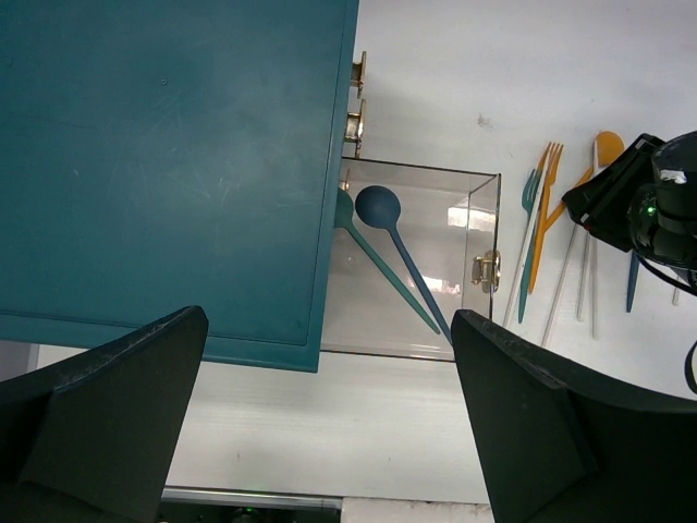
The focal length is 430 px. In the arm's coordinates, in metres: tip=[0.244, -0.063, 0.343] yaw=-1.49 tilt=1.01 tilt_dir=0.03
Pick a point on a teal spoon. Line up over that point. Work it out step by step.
Teal spoon: at (370, 246)
Spot straight below the gripper: (322, 318)
Gap right in the image ≈ 0.049 m
Gap up in the image ≈ 0.068 m
Image right, in the arm's axes = (cos(yaw), sin(yaw)) = (cos(-1.49), sin(-1.49)) = (0.081, -0.997)
Image up, in the arm's axes = (-sin(yaw), cos(yaw)) = (0.997, 0.081)
Move = gap right × image right + gap up × image up = 0.049 × (0.081, -0.997) + 0.068 × (0.997, 0.081) = (0.072, -0.043) m
New position = tip + move = (0.244, -0.063) + (0.072, -0.043) = (0.316, -0.106) m
Length of the move = √(0.072² + (-0.043)²) = 0.084 m
Lined up before moving (within 0.02 m)? 0.084 ≥ 0.02, so no
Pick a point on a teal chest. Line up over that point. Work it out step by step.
Teal chest: at (164, 163)
Spot straight below the gripper: (322, 318)
Gap right in the image ≈ -0.095 m
Gap up in the image ≈ 0.092 m
Image right, in the arm's axes = (cos(yaw), sin(yaw)) = (cos(-1.49), sin(-1.49)) = (0.081, -0.997)
Image up, in the arm's axes = (-sin(yaw), cos(yaw)) = (0.997, 0.081)
Move = gap right × image right + gap up × image up = -0.095 × (0.081, -0.997) + 0.092 × (0.997, 0.081) = (0.084, 0.102) m
New position = tip + move = (0.244, -0.063) + (0.084, 0.102) = (0.328, 0.039) m
Length of the move = √(0.084² + 0.102²) = 0.132 m
Lined up before moving (within 0.02 m)? 0.132 ≥ 0.02, so no
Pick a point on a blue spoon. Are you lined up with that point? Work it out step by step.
Blue spoon: at (378, 208)
Spot straight below the gripper: (322, 318)
Gap right in the image ≈ 0.053 m
Gap up in the image ≈ 0.100 m
Image right, in the arm's axes = (cos(yaw), sin(yaw)) = (cos(-1.49), sin(-1.49)) = (0.081, -0.997)
Image up, in the arm's axes = (-sin(yaw), cos(yaw)) = (0.997, 0.081)
Move = gap right × image right + gap up × image up = 0.053 × (0.081, -0.997) + 0.100 × (0.997, 0.081) = (0.104, -0.045) m
New position = tip + move = (0.244, -0.063) + (0.104, -0.045) = (0.348, -0.108) m
Length of the move = √(0.104² + (-0.045)²) = 0.113 m
Lined up (within 0.02 m)? 0.113 ≥ 0.02, so no
